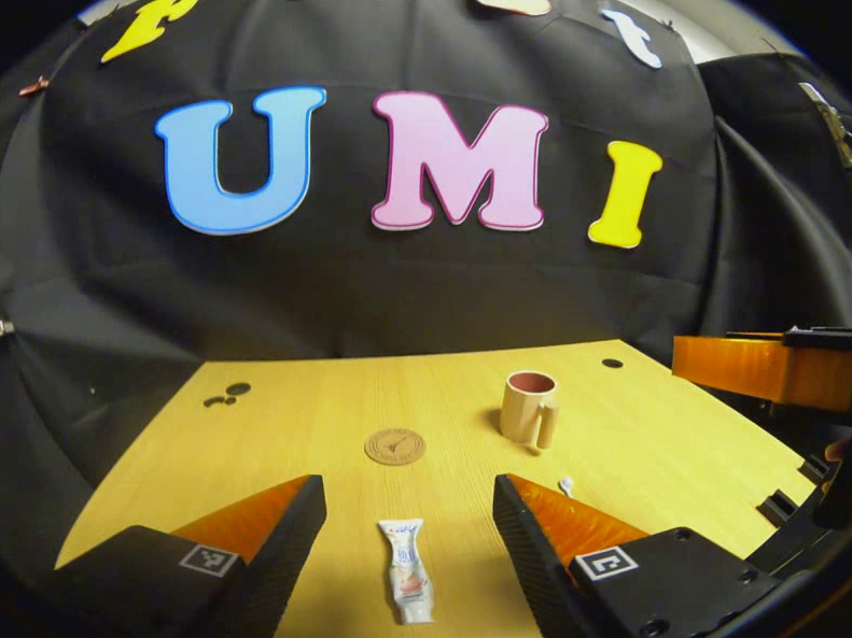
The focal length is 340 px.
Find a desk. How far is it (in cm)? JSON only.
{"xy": [285, 439], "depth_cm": 49.7}
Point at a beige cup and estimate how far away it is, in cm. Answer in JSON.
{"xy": [528, 409], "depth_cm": 48.6}
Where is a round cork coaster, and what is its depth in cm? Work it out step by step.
Location: (394, 445)
Opposite edges: (364, 447), (426, 447)
Apparent size = 426 − 364 = 62 px
Physical size ≈ 9.4 cm
Depth = focal length × physical size ÷ apparent size = 340 × 9.4 ÷ 62 = 51.5 cm
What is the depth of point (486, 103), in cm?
53.5
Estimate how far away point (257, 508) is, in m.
0.108
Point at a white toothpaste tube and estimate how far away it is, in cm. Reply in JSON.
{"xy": [406, 584], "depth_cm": 24.9}
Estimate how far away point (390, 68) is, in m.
0.470
